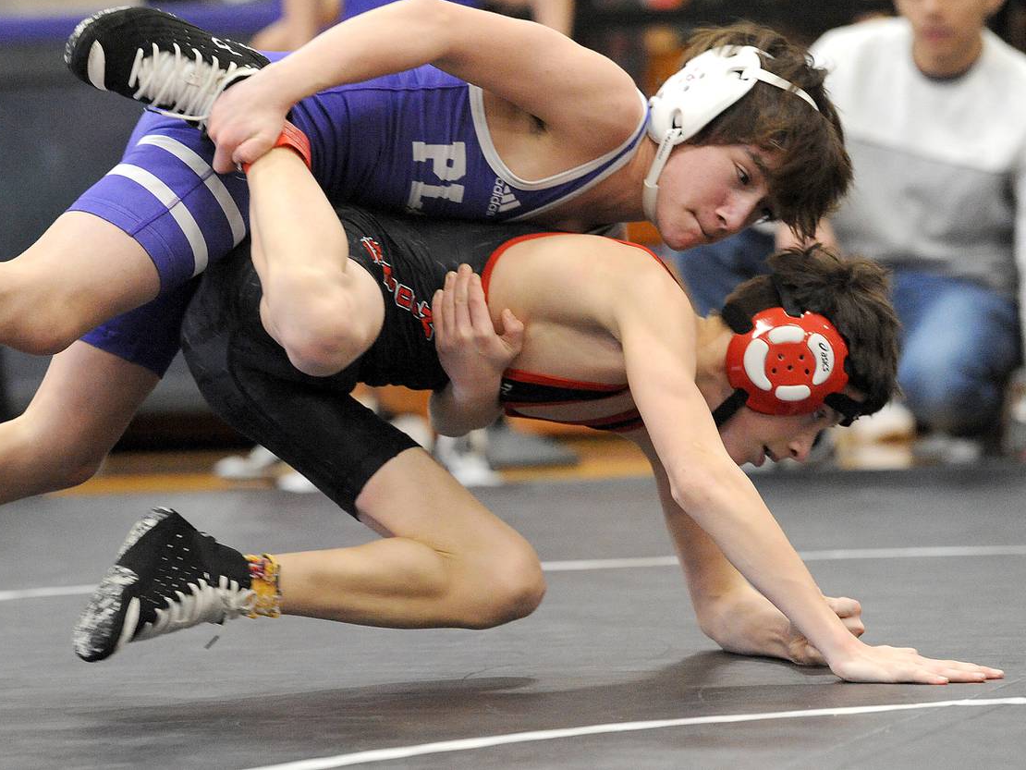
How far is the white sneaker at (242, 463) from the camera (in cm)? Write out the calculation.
Opposite edges: (217, 477), (275, 456)
Actual span across the view ≈ 17.9 cm
Span in pixels = √((275 - 217)² + (477 - 456)²) = 62 px
Focal length ≈ 3270 px
Distance from the camera = focal length · actual span / span in pixels = 3270 · 17.9 / 62 = 944.1 cm
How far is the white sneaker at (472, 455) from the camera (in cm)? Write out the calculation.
Opposite edges: (435, 437), (503, 482)
Actual span across the view ≈ 22.5 cm
Span in pixels = √((503 - 435)² + (482 - 437)²) = 82 px
Distance from the camera = focal length · actual span / span in pixels = 3270 · 22.5 / 82 = 897.3 cm
